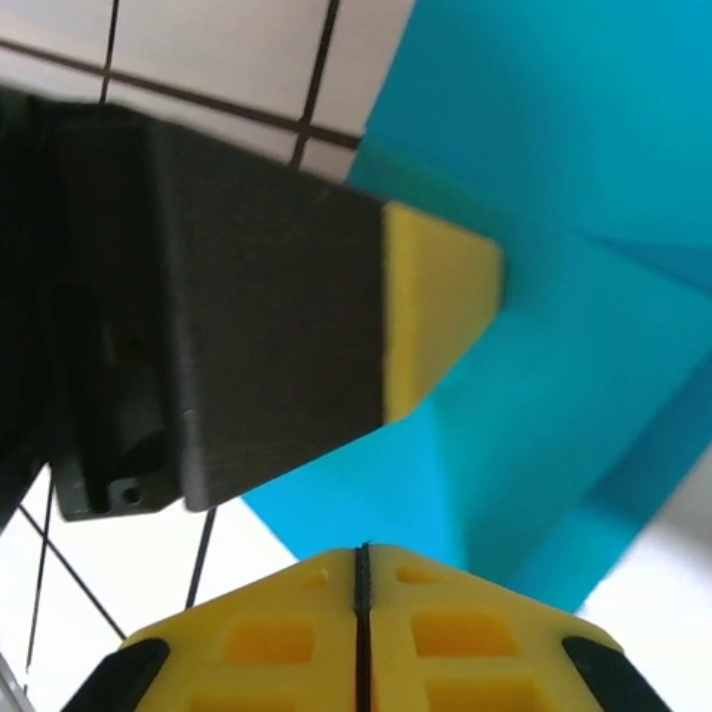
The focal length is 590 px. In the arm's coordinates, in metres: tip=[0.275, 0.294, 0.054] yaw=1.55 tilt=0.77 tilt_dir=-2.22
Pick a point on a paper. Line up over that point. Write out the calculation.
Paper: pixel (604, 193)
Going straight down, the gripper lands at: (485, 512)
Error right in the image ≈ 0.026 m
Error up in the image ≈ 0.065 m
Image right, in the arm's axes = (cos(yaw), sin(yaw)) = (cos(1.55), sin(1.55)) = (0.021, 1.000)
Image up, in the arm's axes = (-sin(yaw), cos(yaw)) = (-1.000, 0.021)
Move = error right × image right + error up × image up = 0.026 × (0.021, 1.000) + 0.065 × (-1.000, 0.021) = (-0.064, 0.027) m
Target = tip + move = (0.275, 0.294) + (-0.064, 0.027) = (0.211, 0.321) m
Length of the move = √((-0.064)² + 0.027²) = 0.069 m
Lined up before the move (within 0.02 m)? 0.069 ≥ 0.02, so no
